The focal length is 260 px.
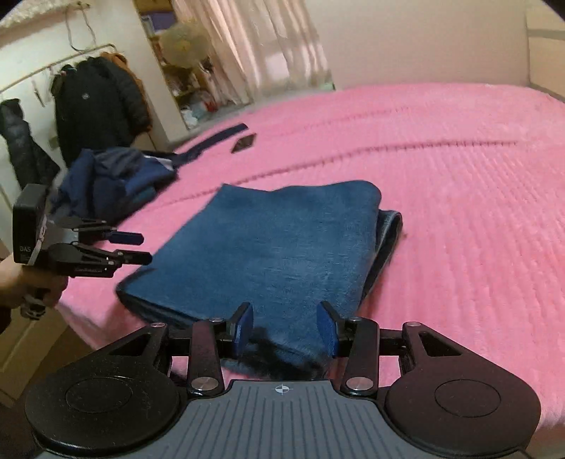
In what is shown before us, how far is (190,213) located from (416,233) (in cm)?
45.2

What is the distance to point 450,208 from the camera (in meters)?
0.293

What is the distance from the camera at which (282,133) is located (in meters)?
0.813

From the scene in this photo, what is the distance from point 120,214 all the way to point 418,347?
827 mm

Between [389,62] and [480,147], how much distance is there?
1009 mm

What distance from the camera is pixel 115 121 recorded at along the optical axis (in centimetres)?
112.7

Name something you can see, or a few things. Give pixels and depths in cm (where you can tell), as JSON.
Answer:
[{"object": "pink bedspread", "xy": [459, 198], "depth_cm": 30.3}, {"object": "dark blue fleece garment", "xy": [268, 247]}]

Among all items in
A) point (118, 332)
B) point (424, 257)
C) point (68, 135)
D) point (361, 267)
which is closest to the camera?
point (361, 267)

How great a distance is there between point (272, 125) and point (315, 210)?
83.8 cm

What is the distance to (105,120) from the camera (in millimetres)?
1089

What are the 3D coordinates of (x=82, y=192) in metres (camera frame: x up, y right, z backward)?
(0.145, -0.554, -0.565)

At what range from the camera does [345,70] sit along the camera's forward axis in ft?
3.848

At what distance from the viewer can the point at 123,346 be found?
0.071m

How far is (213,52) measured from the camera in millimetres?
1705

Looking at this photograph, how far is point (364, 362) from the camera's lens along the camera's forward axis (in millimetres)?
70

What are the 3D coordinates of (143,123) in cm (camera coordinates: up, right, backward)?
(68.6, -78.4, -122.4)

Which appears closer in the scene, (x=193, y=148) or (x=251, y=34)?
(x=193, y=148)

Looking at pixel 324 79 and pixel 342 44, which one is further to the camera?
pixel 324 79
